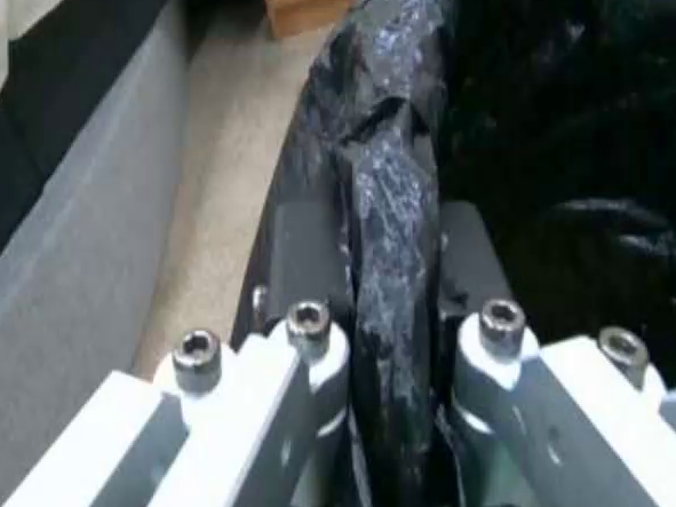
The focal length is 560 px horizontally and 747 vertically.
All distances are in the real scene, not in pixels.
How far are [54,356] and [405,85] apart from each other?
0.514 m

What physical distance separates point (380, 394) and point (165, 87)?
864mm

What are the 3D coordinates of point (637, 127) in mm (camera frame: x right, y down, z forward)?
(104, -33, 195)

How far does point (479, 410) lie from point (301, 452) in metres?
0.030

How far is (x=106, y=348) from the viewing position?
0.607m

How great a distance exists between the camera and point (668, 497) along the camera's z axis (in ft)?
0.211

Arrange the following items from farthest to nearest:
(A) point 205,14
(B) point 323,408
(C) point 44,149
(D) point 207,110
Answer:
1. (A) point 205,14
2. (D) point 207,110
3. (C) point 44,149
4. (B) point 323,408

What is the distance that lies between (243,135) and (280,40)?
11.91 inches

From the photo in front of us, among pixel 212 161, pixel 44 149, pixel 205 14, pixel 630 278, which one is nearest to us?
pixel 630 278

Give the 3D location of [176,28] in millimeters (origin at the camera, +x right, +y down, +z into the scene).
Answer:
(-325, -340, 1086)

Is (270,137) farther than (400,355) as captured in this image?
Yes

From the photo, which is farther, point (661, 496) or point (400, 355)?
point (400, 355)

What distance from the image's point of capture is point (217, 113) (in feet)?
3.377

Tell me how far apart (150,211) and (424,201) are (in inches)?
26.89

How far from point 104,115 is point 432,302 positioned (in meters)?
0.673

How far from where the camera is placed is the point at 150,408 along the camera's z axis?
0.081 meters

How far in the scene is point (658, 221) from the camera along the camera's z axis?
0.204 meters

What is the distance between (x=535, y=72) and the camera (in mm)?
178

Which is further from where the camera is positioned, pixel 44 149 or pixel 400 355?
pixel 44 149

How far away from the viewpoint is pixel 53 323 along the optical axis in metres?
0.532

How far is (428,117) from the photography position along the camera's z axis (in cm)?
11.6

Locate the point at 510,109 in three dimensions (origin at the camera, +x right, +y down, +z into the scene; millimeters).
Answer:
(56, -35, 182)

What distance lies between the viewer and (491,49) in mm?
167
